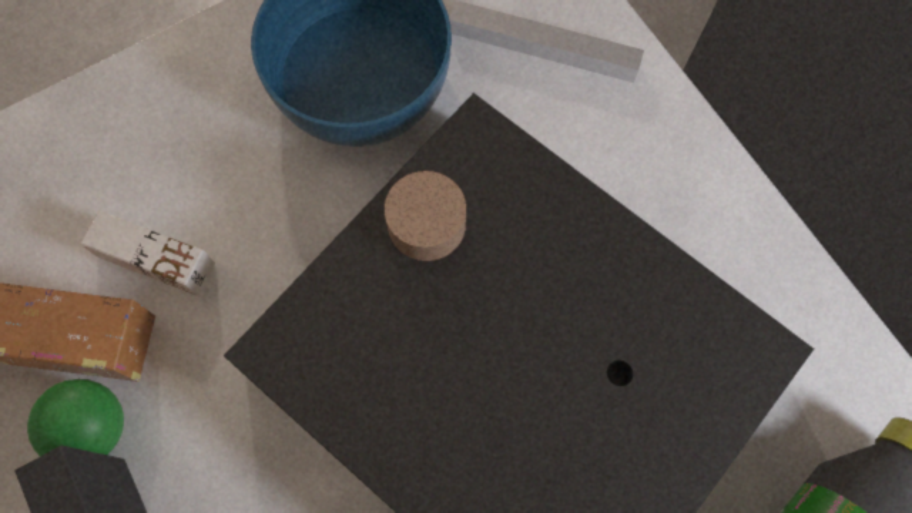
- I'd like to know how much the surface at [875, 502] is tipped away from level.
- About 16°
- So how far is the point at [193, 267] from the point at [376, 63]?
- About 15.9 cm
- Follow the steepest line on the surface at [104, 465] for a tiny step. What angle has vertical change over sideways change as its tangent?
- About 90°
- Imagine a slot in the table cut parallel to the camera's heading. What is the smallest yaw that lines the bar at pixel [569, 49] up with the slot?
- About 73°
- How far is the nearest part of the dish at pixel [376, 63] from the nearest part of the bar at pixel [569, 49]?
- About 0.9 cm
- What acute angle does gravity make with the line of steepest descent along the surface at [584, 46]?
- About 89°
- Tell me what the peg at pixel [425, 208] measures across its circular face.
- About 3.8 cm
